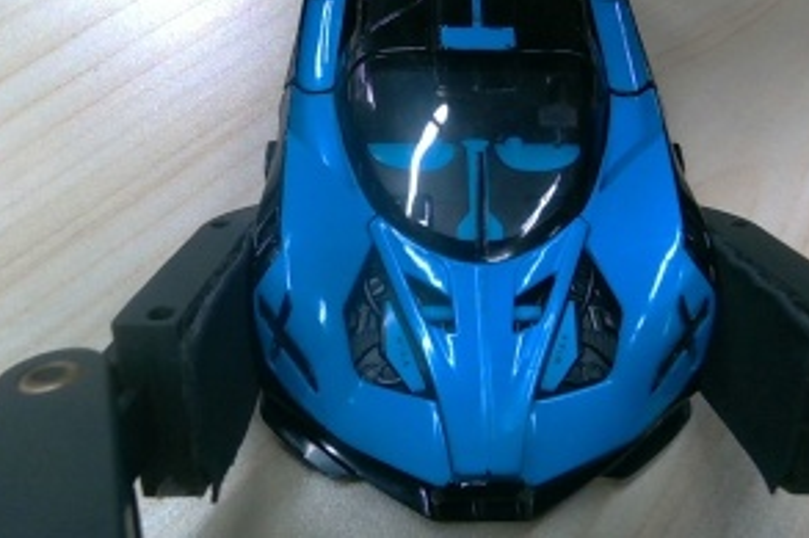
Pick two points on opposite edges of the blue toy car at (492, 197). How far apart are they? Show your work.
Physical size ≈ 5.9 cm
Edge pixels: (266, 197), (691, 197)
Apparent size = 691 - 266 = 425 px
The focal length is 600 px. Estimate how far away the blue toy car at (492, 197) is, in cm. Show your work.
Depth = focal length · physical size / apparent size = 600 · 5.9 / 425 = 8.3 cm
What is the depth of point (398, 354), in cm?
7.6
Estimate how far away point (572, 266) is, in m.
0.079
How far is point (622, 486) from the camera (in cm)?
9.3
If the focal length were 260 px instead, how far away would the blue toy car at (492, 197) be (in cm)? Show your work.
Depth = focal length · physical size / apparent size = 260 · 5.9 / 425 = 3.6 cm
